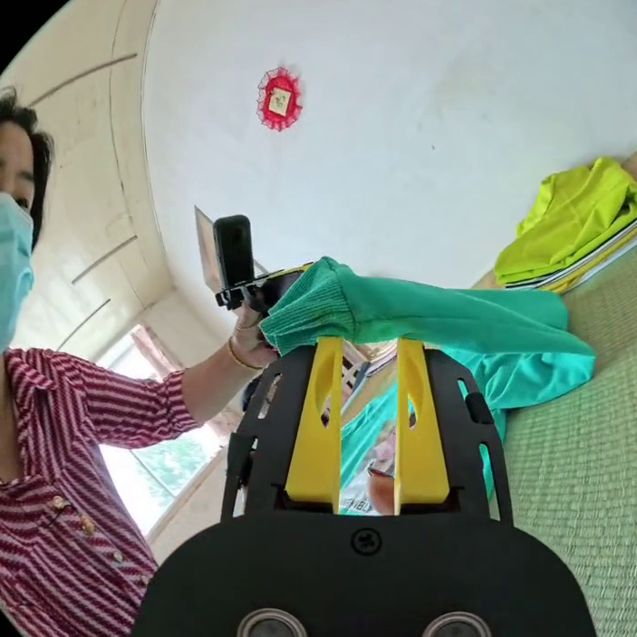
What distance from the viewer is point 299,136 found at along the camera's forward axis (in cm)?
85.2

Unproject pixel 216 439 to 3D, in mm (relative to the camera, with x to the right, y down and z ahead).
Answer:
(-1380, 1506, 2940)

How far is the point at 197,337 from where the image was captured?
3458 millimetres

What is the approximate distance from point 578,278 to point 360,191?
75.0 cm

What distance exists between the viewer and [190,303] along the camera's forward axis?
3.44 meters

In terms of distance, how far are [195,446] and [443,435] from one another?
3697 millimetres

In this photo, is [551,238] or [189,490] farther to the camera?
[189,490]

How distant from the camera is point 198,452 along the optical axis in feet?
9.47

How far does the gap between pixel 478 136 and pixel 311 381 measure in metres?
0.77

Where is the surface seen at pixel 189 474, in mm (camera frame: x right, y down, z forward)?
(-1774, 1931, 2728)

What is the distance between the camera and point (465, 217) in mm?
647

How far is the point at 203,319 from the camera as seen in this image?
3464mm

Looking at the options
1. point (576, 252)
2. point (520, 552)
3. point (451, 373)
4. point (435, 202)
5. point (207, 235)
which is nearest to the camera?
point (520, 552)

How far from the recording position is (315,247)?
45.99 inches

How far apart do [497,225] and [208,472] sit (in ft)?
11.66

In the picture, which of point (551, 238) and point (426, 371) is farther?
point (551, 238)

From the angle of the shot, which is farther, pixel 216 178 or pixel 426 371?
pixel 216 178

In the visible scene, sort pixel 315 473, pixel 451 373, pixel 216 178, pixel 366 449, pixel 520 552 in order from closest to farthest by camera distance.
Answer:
pixel 520 552, pixel 315 473, pixel 451 373, pixel 366 449, pixel 216 178

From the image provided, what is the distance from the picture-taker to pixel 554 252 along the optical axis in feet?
0.90

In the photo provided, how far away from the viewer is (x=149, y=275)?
124.31 inches

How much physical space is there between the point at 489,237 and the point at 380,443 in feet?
2.17

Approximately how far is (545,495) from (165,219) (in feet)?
10.04

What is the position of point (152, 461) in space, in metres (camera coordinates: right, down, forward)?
(-2.334, 1.798, 2.718)
